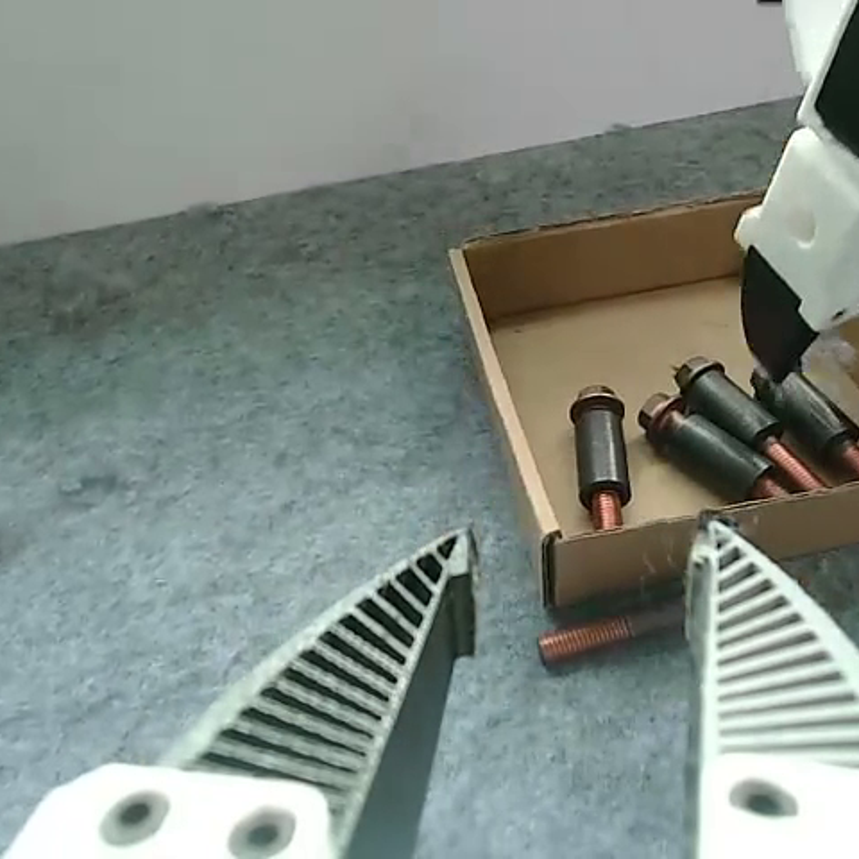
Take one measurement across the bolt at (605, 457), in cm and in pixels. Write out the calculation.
Physical size ≈ 1.7 cm
Edges: (577, 460), (625, 455)
Size in pixels = √((625 - 577)² + (460 - 455)²) = 48 px
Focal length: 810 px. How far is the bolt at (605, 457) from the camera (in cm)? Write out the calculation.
Distance from the camera = focal length × physical size / size in pixels = 810 × 1.7 / 48 = 28.7 cm
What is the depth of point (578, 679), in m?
0.242
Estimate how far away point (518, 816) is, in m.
0.215
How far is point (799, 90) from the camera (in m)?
0.507
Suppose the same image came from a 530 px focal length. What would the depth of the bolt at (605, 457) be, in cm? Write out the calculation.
Distance from the camera = focal length × physical size / size in pixels = 530 × 1.7 / 48 = 18.8 cm
